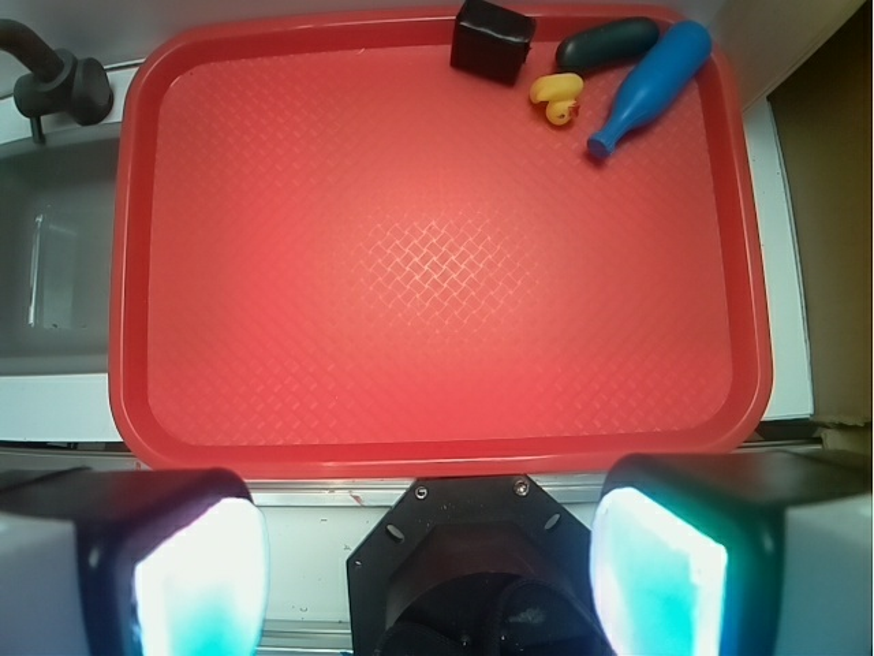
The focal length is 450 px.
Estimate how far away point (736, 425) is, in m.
0.27
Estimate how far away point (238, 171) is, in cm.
30.6
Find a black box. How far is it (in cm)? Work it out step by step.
Position in the image: (490, 36)
Edges: (454, 28), (525, 54)
Span in pixels = √((525 - 454)² + (54 - 28)²) = 76 px
Physical span ≈ 4.9 cm
Depth = focal length × physical span / span in pixels = 450 × 4.9 / 76 = 29.0 cm
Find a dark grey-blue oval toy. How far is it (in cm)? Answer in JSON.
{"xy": [608, 41], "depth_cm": 28.3}
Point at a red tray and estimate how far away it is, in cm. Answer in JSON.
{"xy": [138, 205], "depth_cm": 29.8}
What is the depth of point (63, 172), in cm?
32.4
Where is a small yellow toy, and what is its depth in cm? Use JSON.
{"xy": [556, 96], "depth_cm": 28.4}
